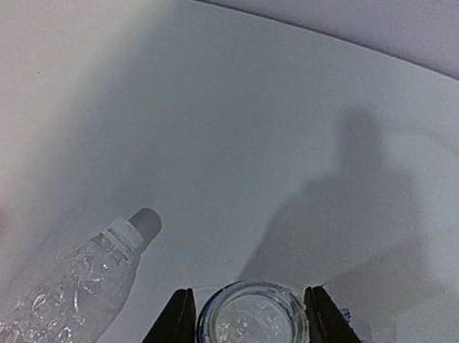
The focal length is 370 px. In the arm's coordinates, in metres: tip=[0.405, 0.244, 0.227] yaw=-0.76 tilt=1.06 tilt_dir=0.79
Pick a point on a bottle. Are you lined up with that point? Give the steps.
Bottle: pixel (61, 316)
Going straight down, the gripper lands at: (241, 334)
Error right in the image ~ -0.146 m
Error up in the image ~ 0.002 m
Image right, in the arm's axes = (cos(yaw), sin(yaw)) = (cos(-0.76), sin(-0.76)) = (0.725, -0.689)
Image up, in the arm's axes = (-sin(yaw), cos(yaw)) = (0.689, 0.725)
Move = error right * image right + error up * image up = -0.146 * (0.725, -0.689) + 0.002 * (0.689, 0.725) = (-0.104, 0.102) m
New position = tip + move = (0.405, 0.244) + (-0.104, 0.102) = (0.301, 0.346) m
Length of the move = sqrt((-0.104)**2 + 0.102**2) = 0.146 m
Lined up (within 0.02 m)? 0.146 >= 0.02, so no
